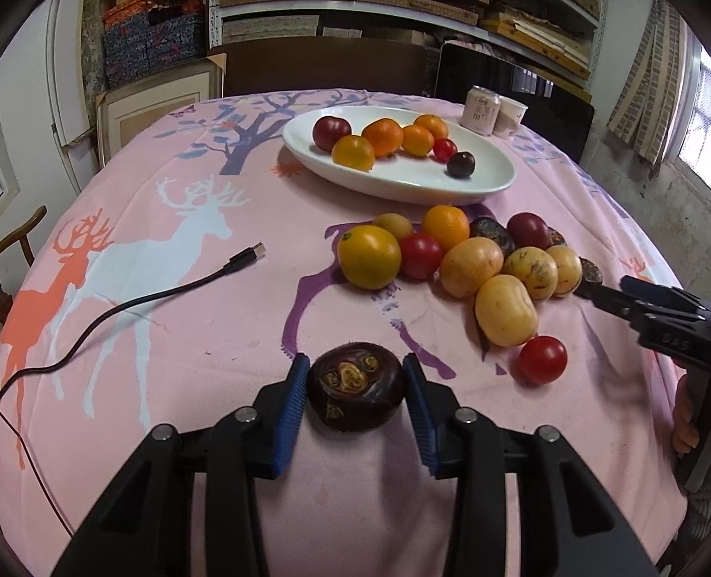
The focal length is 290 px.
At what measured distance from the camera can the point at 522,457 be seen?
0.060 m

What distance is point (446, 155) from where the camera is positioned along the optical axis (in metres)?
0.286

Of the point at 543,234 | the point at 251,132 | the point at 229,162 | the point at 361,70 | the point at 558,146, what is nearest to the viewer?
the point at 543,234

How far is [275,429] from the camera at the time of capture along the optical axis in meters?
0.072

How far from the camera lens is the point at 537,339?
0.137 m

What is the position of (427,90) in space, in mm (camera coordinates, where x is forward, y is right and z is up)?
(992, 312, 859)

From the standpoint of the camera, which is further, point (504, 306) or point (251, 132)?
point (251, 132)

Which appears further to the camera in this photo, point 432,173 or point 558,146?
point 558,146

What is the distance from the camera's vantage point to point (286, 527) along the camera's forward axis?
0.086m

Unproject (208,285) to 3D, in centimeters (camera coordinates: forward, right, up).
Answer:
(16.4, -9.3, 0.2)

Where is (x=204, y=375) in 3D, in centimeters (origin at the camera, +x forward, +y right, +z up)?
(12.7, -7.8, -4.4)

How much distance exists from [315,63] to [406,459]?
124.0cm

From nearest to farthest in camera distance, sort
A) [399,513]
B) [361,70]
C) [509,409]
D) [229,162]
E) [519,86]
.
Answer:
[399,513] → [509,409] → [229,162] → [361,70] → [519,86]

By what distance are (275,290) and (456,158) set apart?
0.226 m

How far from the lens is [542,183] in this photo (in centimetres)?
34.2

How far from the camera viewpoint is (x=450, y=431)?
70 millimetres

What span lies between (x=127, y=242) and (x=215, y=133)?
0.800ft

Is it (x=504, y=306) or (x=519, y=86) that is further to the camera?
(x=519, y=86)

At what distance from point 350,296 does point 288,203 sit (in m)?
0.109

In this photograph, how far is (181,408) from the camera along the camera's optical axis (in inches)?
4.45

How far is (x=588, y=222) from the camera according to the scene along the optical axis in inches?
10.69

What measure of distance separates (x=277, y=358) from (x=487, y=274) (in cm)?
12.5

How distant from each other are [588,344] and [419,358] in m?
0.143
